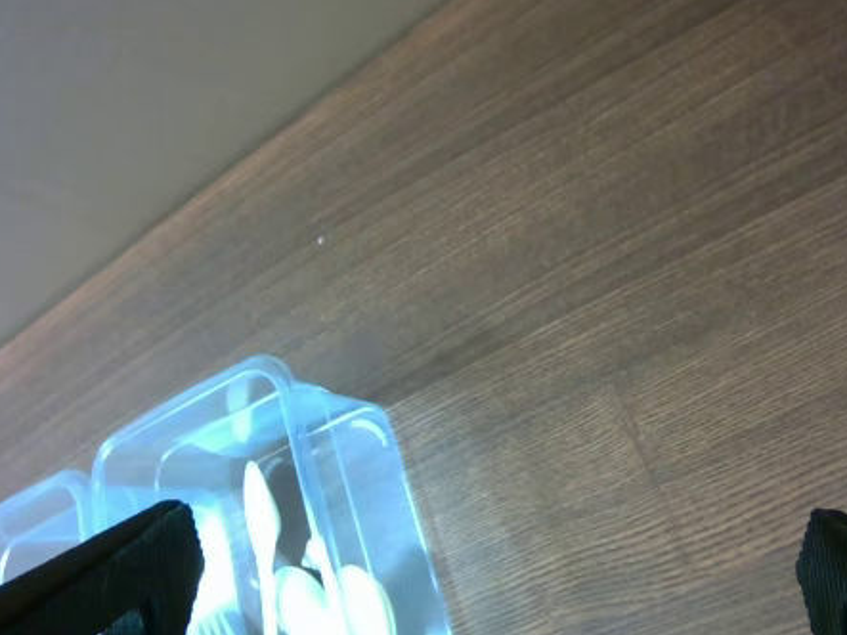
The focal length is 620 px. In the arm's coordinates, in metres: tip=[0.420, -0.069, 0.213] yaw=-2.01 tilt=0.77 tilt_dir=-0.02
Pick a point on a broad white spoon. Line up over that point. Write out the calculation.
Broad white spoon: at (257, 494)
Going straight down, the gripper lands at: (672, 495)
Offset right in the image ≈ -0.250 m
Offset up in the image ≈ -0.005 m
Image right, in the arm's axes = (cos(yaw), sin(yaw)) = (cos(-2.01), sin(-2.01)) = (-0.425, -0.905)
Image up, in the arm's axes = (-sin(yaw), cos(yaw)) = (0.905, -0.425)
Move = offset right × image right + offset up × image up = -0.250 × (-0.425, -0.905) + (-0.005) × (0.905, -0.425) = (0.102, 0.228) m
Goal = tip + move = (0.420, -0.069) + (0.102, 0.228) = (0.522, 0.159) m
Length of the move = √(0.102² + 0.228²) = 0.250 m
Lined up already (within 0.02 m)? 0.250 ≥ 0.02, so no
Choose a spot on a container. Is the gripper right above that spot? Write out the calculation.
Container: at (260, 421)
Going straight down, the gripper lands at: (672, 495)
Offset right in the image ≈ -0.230 m
Offset up in the image ≈ 0.038 m
Image right, in the arm's axes = (cos(yaw), sin(yaw)) = (cos(-2.01), sin(-2.01)) = (-0.425, -0.905)
Image up, in the arm's axes = (-sin(yaw), cos(yaw)) = (0.905, -0.425)
Move = offset right × image right + offset up × image up = -0.230 × (-0.425, -0.905) + 0.038 × (0.905, -0.425) = (0.132, 0.192) m
Goal = tip + move = (0.420, -0.069) + (0.132, 0.192) = (0.552, 0.123) m
Length of the move = √(0.132² + 0.192²) = 0.233 m
Lined up (within 0.02 m)? 0.233 ≥ 0.02, so no
